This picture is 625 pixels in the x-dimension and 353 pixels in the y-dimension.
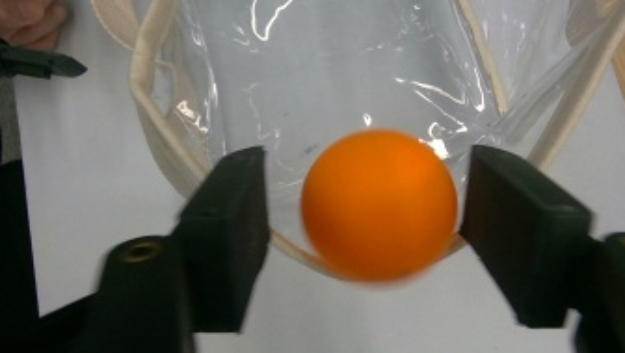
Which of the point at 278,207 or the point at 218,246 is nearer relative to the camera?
the point at 218,246

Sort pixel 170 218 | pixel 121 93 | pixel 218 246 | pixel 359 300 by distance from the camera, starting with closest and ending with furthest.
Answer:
pixel 218 246 → pixel 359 300 → pixel 170 218 → pixel 121 93

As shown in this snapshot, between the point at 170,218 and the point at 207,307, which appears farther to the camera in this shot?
the point at 170,218

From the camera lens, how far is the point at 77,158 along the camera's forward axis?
35.5 centimetres

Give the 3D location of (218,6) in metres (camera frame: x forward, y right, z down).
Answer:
(0.357, -0.080, -0.147)

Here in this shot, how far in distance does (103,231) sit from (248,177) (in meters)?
0.300

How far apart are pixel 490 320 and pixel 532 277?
0.250 m

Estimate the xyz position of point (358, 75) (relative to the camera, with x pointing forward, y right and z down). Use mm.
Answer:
(330, 38, -82)

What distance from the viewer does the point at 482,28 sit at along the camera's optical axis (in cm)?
31.8

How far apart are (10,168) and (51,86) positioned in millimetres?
214

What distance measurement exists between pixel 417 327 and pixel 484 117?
0.558 ft

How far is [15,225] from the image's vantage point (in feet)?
1.501

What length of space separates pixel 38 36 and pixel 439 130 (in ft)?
1.068

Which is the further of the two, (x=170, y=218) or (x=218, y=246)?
(x=170, y=218)

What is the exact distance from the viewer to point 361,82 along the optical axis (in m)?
0.329

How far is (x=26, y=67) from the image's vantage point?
26.7 centimetres

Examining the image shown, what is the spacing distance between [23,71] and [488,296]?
35.2 cm

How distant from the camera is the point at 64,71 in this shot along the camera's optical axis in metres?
0.266

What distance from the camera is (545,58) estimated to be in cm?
30.7

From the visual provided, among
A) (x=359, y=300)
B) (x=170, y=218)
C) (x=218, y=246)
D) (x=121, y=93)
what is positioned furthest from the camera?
(x=121, y=93)

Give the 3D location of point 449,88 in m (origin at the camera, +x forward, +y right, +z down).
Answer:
(0.317, 0.109, -0.070)

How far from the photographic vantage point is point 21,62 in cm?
26.4

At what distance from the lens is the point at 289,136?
1.087 feet
